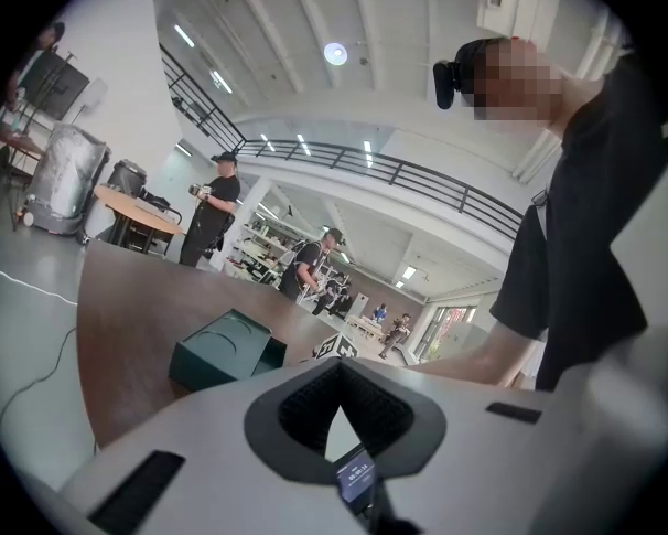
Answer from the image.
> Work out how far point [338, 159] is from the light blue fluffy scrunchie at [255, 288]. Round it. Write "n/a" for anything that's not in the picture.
n/a
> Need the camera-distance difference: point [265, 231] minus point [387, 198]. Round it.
About 0.7 m.
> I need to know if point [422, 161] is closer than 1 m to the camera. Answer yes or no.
No
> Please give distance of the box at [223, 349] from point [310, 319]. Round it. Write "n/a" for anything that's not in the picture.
0.8 m or so.
